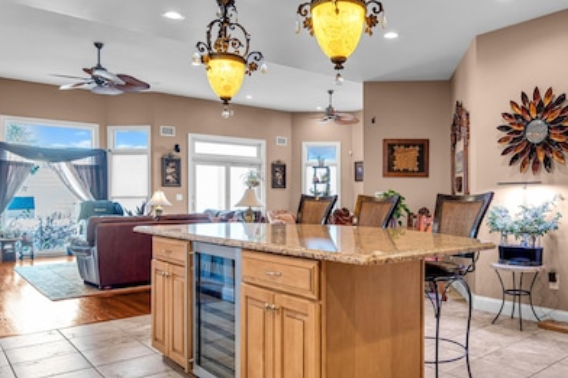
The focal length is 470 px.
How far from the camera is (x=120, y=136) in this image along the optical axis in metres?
9.50

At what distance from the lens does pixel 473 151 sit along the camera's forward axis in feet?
15.3

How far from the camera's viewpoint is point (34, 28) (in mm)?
5926

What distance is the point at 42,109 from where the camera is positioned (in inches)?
352

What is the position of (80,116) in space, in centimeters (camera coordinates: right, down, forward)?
(-364, -131, 922)

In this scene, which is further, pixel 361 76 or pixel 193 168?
pixel 193 168

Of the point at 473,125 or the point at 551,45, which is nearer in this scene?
the point at 551,45

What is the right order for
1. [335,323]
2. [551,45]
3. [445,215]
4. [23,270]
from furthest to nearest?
[23,270]
[551,45]
[445,215]
[335,323]

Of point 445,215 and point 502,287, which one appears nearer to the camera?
point 445,215

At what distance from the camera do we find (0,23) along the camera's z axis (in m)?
5.84

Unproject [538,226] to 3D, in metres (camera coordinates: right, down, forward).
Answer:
(2.13, 0.32, 3.66)

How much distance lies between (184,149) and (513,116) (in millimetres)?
6973

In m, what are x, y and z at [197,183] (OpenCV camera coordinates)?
(-1.72, -0.11, 10.04)

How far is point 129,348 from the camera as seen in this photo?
11.8 feet

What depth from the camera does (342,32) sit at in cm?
243

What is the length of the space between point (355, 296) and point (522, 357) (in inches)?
74.7

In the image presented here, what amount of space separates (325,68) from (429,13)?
2.35 m

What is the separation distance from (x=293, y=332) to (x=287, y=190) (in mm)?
9016

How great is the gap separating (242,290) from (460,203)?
1467mm

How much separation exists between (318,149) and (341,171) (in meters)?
0.76

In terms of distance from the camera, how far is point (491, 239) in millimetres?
4349

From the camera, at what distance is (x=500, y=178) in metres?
4.24

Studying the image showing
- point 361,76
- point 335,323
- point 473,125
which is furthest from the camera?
point 361,76
